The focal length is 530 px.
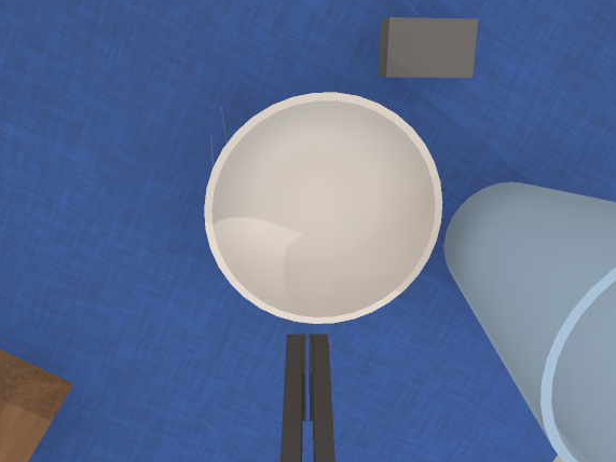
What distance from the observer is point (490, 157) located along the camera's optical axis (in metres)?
0.24

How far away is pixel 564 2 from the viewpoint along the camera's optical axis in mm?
223

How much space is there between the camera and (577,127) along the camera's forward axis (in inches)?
9.42

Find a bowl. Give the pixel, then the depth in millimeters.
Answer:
(323, 207), 236 millimeters

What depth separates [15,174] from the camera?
0.733 feet

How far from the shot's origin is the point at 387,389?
0.890 ft

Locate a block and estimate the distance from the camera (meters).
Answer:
(427, 48), 0.208 meters

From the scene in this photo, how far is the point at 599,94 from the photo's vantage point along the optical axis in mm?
236

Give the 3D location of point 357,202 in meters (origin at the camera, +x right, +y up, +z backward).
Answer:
(0.022, 0.013, -0.236)

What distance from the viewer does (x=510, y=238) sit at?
0.609 ft

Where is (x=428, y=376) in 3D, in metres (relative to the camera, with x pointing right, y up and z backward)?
(0.062, -0.074, -0.271)

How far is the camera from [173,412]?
0.26 metres

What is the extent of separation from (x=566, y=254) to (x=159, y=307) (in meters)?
0.17

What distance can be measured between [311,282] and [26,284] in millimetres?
129
